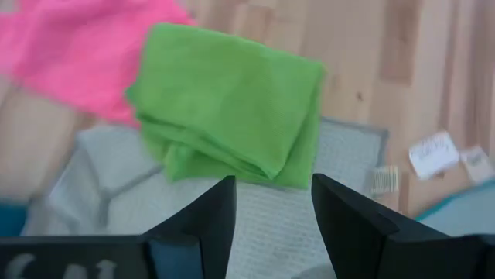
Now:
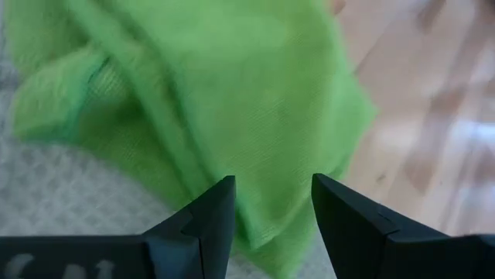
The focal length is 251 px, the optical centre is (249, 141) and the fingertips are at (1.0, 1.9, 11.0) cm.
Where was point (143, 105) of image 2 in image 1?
[200, 151]
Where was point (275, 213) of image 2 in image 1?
[277, 157]
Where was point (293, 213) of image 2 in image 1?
[287, 151]
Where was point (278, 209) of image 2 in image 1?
[278, 154]
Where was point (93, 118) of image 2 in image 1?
[187, 163]
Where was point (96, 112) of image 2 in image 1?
[185, 162]
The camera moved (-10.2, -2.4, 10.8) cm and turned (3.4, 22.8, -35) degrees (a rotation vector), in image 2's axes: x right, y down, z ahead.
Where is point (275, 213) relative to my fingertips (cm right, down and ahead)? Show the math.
Match in image 1: (277, 157)
Lens distortion: small
Corrected for the turn = (277, 157) rotated by (-3.4, -22.8, 35) degrees = (161, 155)
Disparity in x = 161 - 275 = -114 px
Pixels from centre = 161 - 249 = -88 px
Depth = (focal length * move right - pixels from centre * move ahead) / disparity = (251 * (-10.2) - (-88) * 10.8) / (-114) = (-2560.2 - (-950.4)) / (-114) = -1609.8 / (-114) = 14.1 cm
Right of the camera = (x - centre x) * depth / focal length = (275 - 249) * 14.1 / 251 = 1.5 cm
Down from the camera = (y - centre y) * depth / focal length = (213 - 141) * 14.1 / 251 = 4.0 cm
From the fingertips = (right, down, depth) - fingertips = (1.5, 4.0, 14.1) - (1.0, 1.9, 11.0) = (0.5, 2.1, 3.1) cm
Between the fingers? no
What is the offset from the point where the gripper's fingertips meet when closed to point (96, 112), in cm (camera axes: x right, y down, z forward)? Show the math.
Match in image 1: (185, 162)
Lens distortion: small, but the parallax is too slight for a reliable depth
Estimated depth: about 10.7 cm
Right of the camera = (x - centre x) * depth / focal length = (96 - 249) * 10.7 / 251 = -6.5 cm
Down from the camera = (y - centre y) * depth / focal length = (112 - 141) * 10.7 / 251 = -1.2 cm
From the fingertips = (right, down, depth) - fingertips = (-6.5, -1.2, 10.7) - (1.0, 1.9, 11.0) = (-7.5, -3.1, -0.3) cm
Between the fingers? no
